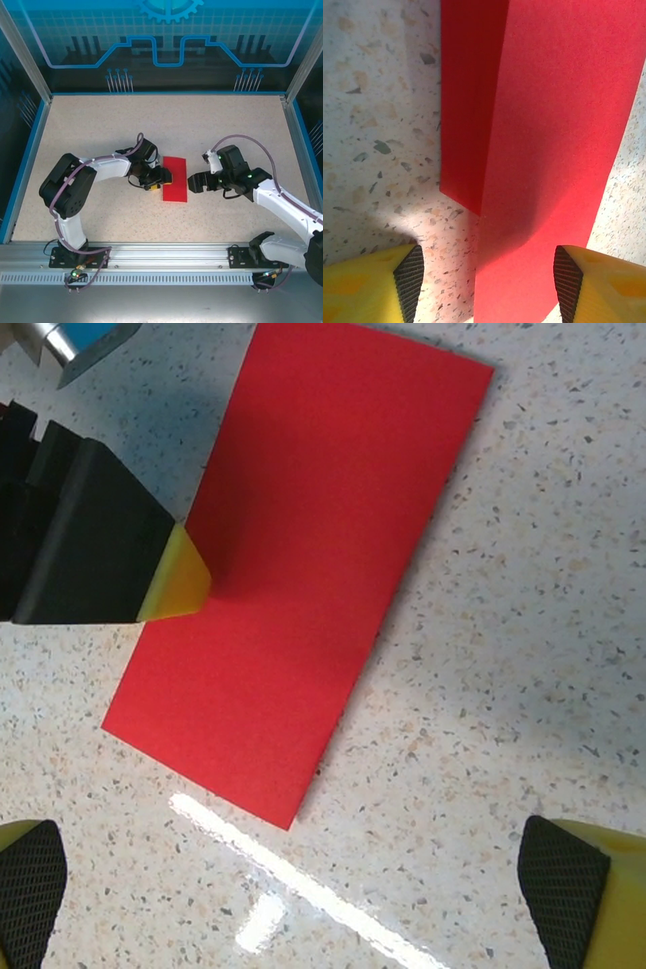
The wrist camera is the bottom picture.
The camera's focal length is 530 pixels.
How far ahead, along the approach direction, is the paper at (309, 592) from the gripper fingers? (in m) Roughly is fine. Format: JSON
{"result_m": 0.14}
